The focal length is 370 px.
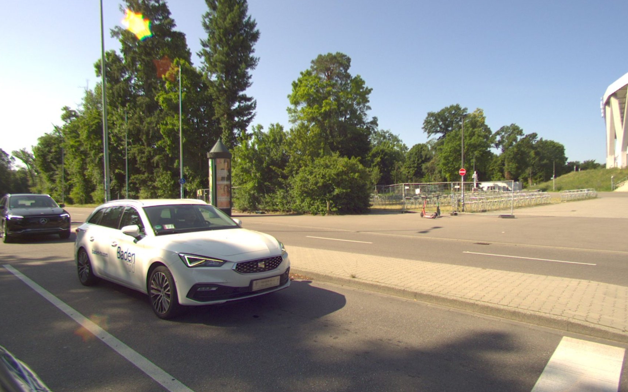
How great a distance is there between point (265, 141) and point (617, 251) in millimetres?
23694

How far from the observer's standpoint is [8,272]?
280 inches

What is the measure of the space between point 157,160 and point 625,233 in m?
40.9

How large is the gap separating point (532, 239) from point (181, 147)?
105ft

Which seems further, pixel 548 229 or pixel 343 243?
pixel 548 229

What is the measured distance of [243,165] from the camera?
3084 cm

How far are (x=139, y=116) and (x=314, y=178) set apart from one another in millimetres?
27934

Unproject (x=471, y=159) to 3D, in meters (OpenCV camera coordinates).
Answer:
(31.63, -7.08, 73.26)

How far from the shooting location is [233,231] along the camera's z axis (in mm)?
5451

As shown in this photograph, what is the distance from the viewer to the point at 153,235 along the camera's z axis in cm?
479

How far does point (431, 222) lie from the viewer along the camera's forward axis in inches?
752

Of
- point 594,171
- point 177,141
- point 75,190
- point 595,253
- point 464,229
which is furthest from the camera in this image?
point 594,171

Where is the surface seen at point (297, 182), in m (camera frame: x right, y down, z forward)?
(-1.17, -0.97, 26.02)

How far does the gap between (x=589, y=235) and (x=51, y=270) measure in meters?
16.3

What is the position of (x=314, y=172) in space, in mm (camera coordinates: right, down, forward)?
(57, -1570, 25474)

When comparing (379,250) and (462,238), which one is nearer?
(379,250)

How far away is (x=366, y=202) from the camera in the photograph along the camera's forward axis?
2582 centimetres

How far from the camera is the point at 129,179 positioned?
2031 inches

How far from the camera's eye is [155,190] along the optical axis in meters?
44.9

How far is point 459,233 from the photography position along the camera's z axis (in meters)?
14.7

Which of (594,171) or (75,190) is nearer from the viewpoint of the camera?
(75,190)

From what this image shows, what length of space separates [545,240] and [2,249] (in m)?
17.0

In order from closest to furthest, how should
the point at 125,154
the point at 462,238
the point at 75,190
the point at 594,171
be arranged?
the point at 462,238 < the point at 125,154 < the point at 75,190 < the point at 594,171
